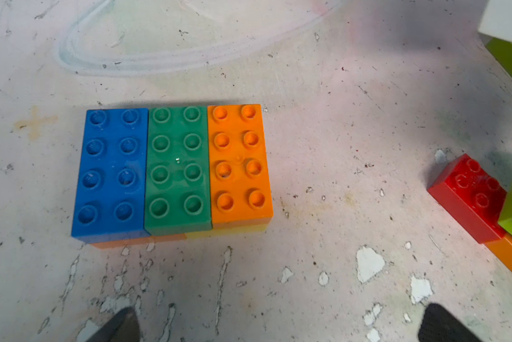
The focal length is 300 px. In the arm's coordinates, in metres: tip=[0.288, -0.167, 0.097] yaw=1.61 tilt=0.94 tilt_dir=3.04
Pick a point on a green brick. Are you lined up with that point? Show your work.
Green brick: pixel (177, 156)
Going straight down, the gripper lands at: (251, 304)
Offset right in the image ~ -0.046 m
Offset up in the image ~ 0.066 m
Image right, in the arm's axes = (cos(yaw), sin(yaw)) = (cos(1.61), sin(1.61)) = (-0.039, 0.999)
Image up, in the arm's axes = (-sin(yaw), cos(yaw)) = (-0.999, -0.039)
Move = offset right * image right + offset up * image up = -0.046 * (-0.039, 0.999) + 0.066 * (-0.999, -0.039) = (-0.064, -0.049) m
New position = tip + move = (0.288, -0.167) + (-0.064, -0.049) = (0.224, -0.216) m
Length of the move = sqrt((-0.064)**2 + (-0.049)**2) = 0.081 m
Lined up (within 0.02 m)? 0.081 >= 0.02, so no
